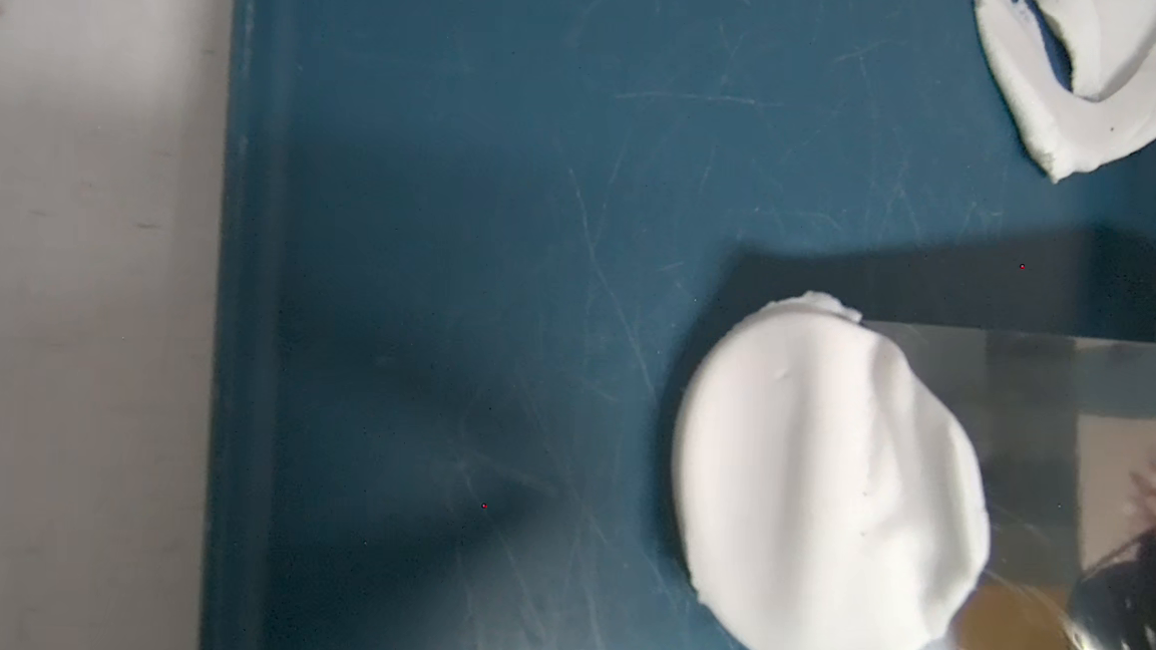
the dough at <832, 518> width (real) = 6.3 centimetres.
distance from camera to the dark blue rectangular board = 13.3 centimetres.
